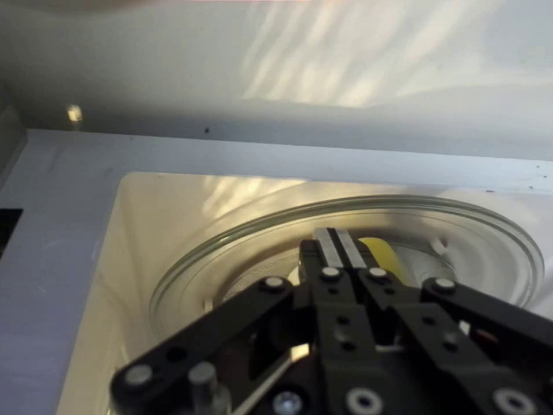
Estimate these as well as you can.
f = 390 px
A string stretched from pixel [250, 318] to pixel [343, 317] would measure 2.4 cm.
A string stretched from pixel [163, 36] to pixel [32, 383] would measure 15.1 cm.
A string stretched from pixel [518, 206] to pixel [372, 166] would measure 8.6 cm.
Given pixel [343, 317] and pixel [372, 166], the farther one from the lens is pixel [372, 166].
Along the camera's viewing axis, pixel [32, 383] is 11.9 cm out.
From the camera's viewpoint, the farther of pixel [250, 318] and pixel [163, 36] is pixel [163, 36].
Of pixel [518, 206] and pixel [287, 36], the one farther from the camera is pixel [518, 206].
